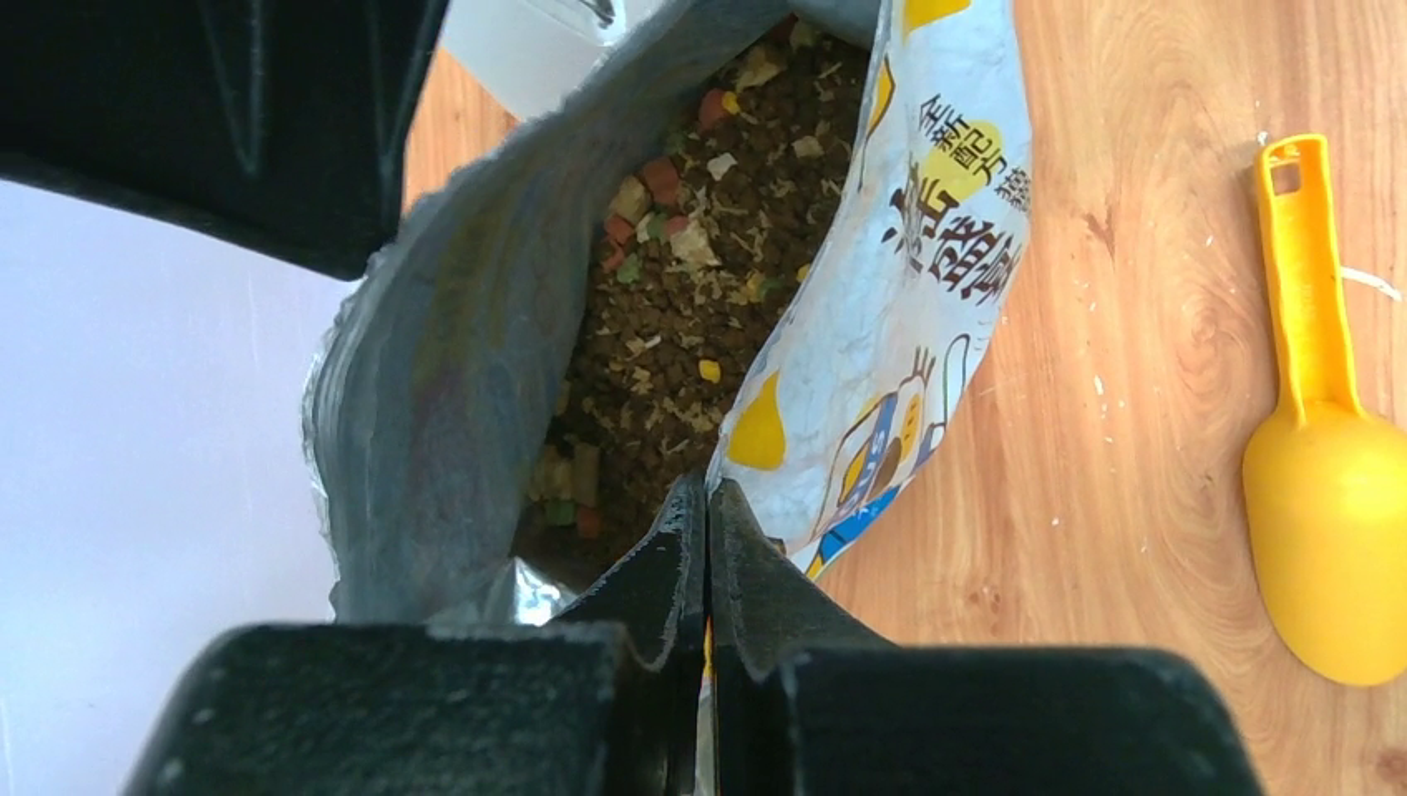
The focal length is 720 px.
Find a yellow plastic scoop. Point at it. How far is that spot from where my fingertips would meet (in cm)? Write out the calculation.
Where the fingertips would meet: pixel (709, 489), depth ≈ 14.9 cm
Yellow plastic scoop: pixel (1326, 451), depth ≈ 28.4 cm
Ahead = object depth − fingertip depth = 28.4 − 14.9 = 13.5 cm
Right of the fingertips ≈ 24.6 cm
Down from the fingertips ≈ 0.1 cm
Straight-line distance = √(ahead² + right² + down²) = √(13.5² + 24.6² + 0.1²) = 28.1 cm
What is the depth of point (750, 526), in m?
0.113
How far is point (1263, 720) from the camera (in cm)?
32.2
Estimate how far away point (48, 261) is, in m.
0.405
